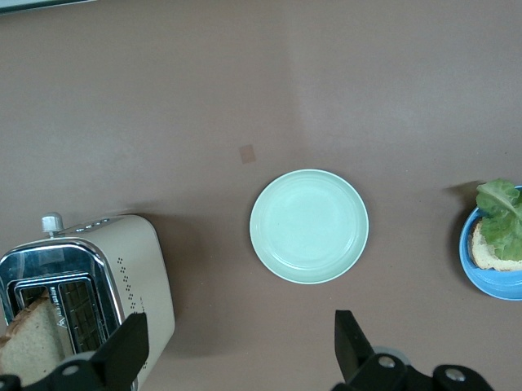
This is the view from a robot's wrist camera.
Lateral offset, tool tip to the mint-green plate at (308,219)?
right by 8.8 centimeters

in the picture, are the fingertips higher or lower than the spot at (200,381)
higher

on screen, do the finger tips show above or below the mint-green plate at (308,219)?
below

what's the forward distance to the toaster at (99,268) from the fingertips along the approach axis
approx. 22.5 centimeters

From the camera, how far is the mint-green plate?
approx. 54.7 centimeters

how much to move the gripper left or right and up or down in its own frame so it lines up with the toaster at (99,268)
left by 19.6 centimeters / down by 4.5 centimeters

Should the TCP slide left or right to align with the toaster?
left

